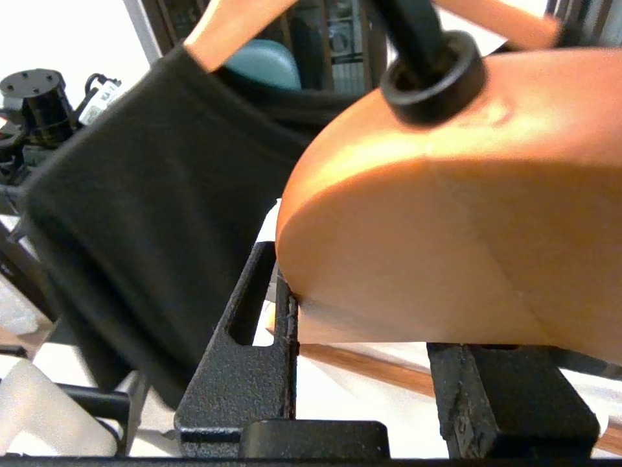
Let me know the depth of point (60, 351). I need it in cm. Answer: 50.1 centimetres
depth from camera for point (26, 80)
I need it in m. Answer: 0.398 metres
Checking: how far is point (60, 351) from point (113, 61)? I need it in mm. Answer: 1248 millimetres
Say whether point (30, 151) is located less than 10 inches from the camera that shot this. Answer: No
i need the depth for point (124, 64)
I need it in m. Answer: 1.479 metres
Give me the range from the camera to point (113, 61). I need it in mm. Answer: 1442 millimetres
